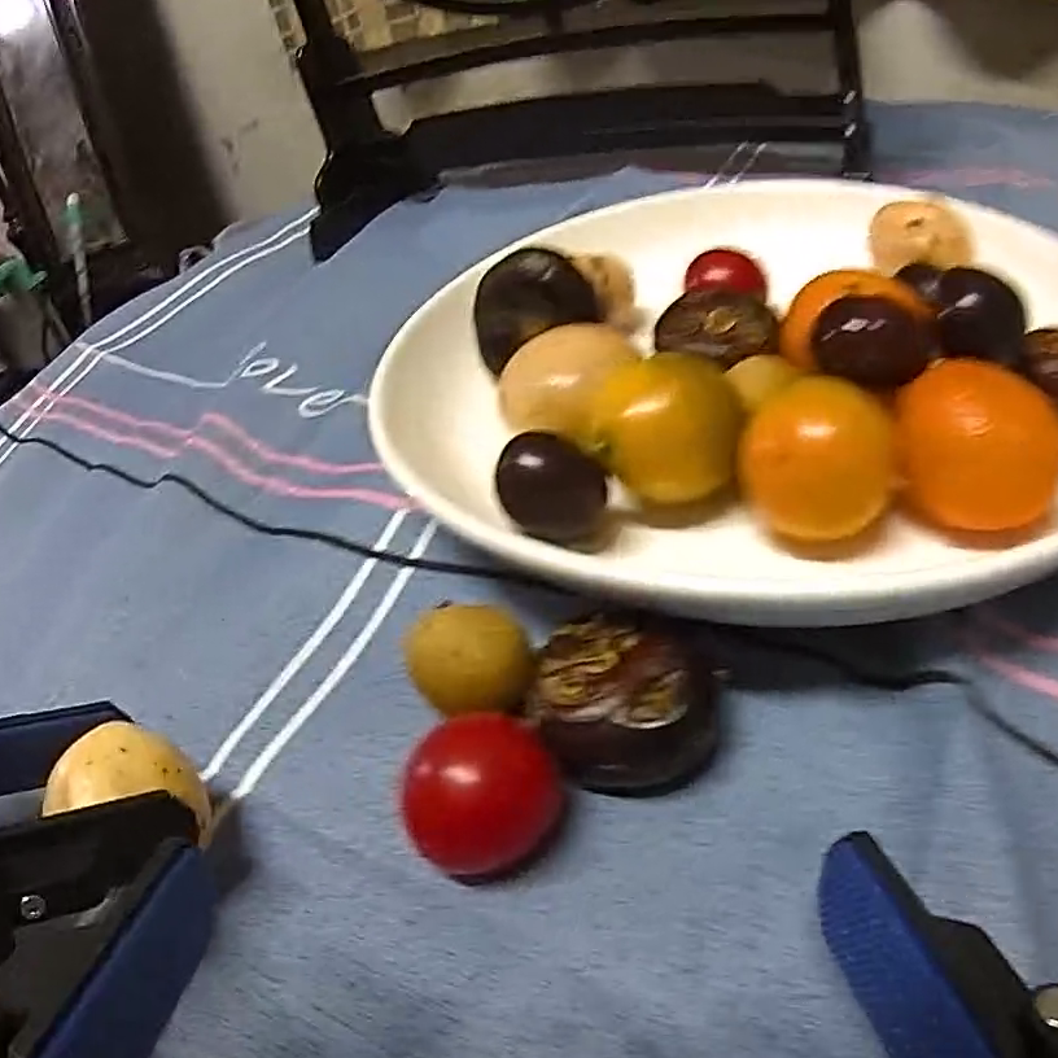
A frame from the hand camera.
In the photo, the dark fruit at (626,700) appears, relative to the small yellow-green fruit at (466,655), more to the right.
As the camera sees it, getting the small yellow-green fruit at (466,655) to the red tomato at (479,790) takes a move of 0.4 cm right, 2.4 cm down and 2.9 cm back.
